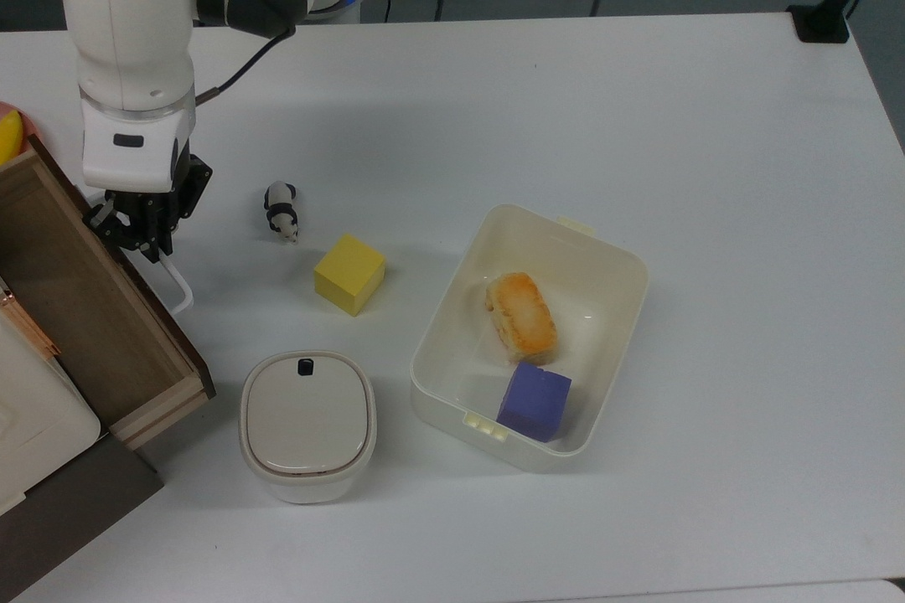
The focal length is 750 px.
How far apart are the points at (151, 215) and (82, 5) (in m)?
0.232
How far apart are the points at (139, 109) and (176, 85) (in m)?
0.033
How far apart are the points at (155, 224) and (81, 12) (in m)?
0.244
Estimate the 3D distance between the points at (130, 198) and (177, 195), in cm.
4.8
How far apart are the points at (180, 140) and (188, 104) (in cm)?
2.9
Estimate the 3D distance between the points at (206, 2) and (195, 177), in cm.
19.2
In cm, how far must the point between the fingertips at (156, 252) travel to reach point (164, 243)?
2.0
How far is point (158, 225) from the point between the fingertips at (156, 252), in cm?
3.8
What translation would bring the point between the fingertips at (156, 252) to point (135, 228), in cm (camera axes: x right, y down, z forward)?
-0.6, -2.0, -5.0
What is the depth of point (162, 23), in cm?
50.2
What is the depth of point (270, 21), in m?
0.574
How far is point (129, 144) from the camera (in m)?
0.559
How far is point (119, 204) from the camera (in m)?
0.655
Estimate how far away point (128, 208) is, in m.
0.665
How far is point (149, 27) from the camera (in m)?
0.497
